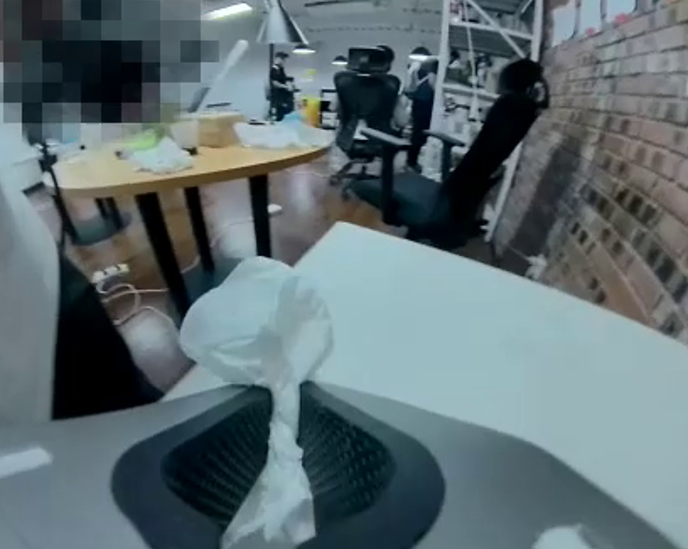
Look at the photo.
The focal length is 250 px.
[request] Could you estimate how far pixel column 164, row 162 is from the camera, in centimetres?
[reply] 39.7
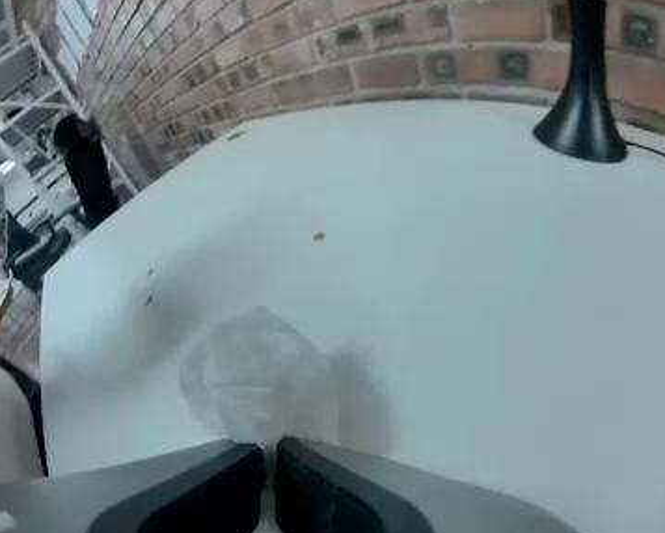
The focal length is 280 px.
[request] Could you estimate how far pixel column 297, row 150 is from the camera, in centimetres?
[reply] 38.0
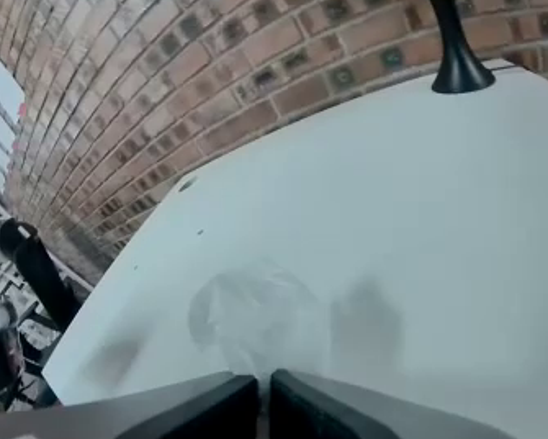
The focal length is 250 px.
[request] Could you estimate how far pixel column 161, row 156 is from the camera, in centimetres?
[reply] 70.0
